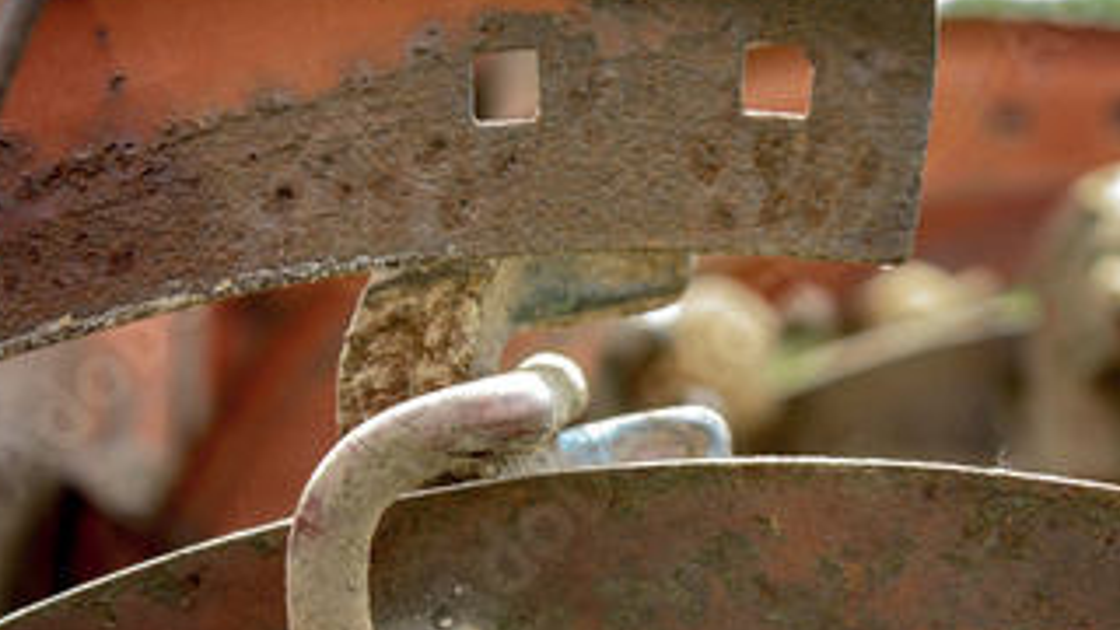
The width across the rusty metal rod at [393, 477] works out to 17 mm.
